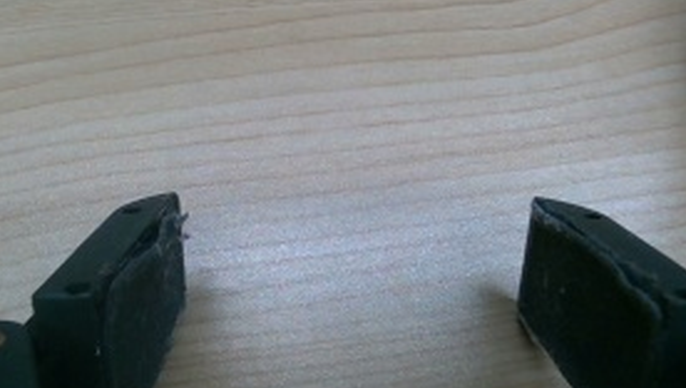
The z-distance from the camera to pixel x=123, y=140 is 12.3 cm.
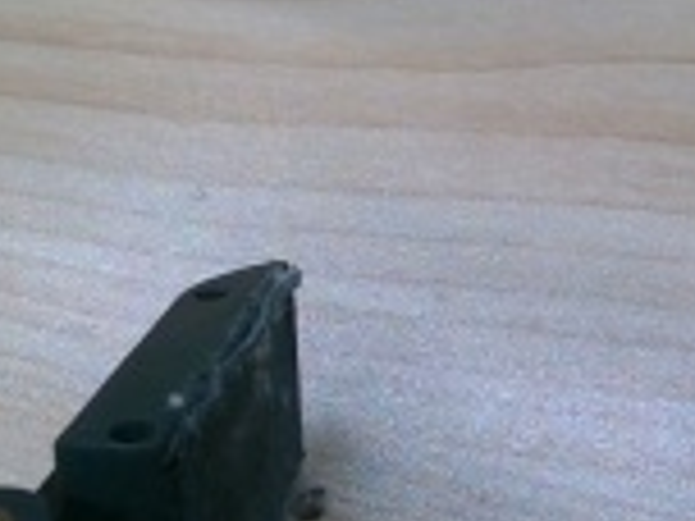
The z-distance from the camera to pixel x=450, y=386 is 11.1 cm.
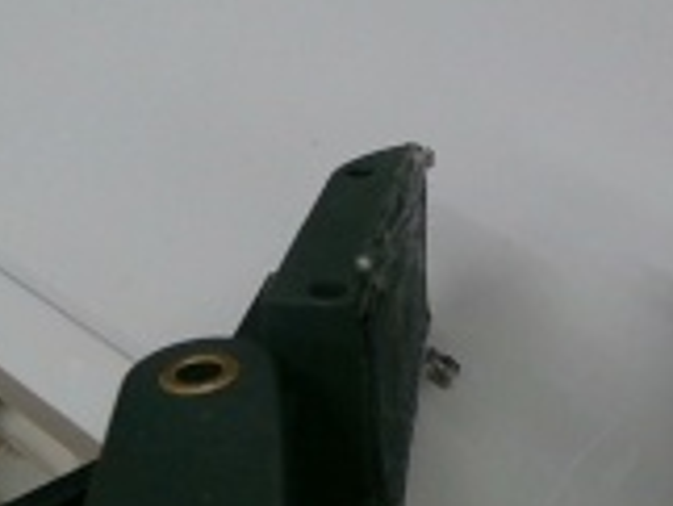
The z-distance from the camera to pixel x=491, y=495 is 10.0 cm.
